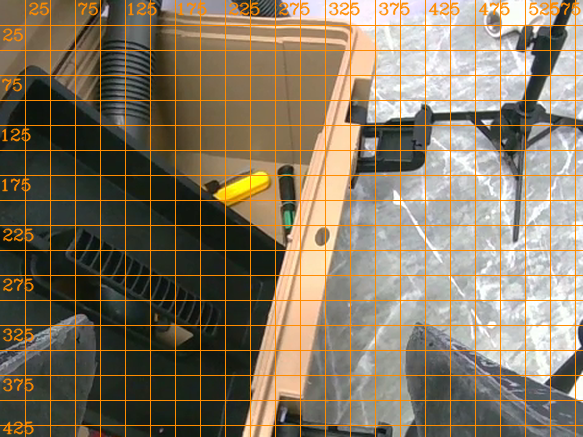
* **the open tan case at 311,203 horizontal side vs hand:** right
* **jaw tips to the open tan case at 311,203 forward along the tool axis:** 169 mm
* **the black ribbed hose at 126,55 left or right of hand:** left
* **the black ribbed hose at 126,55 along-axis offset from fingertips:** 332 mm
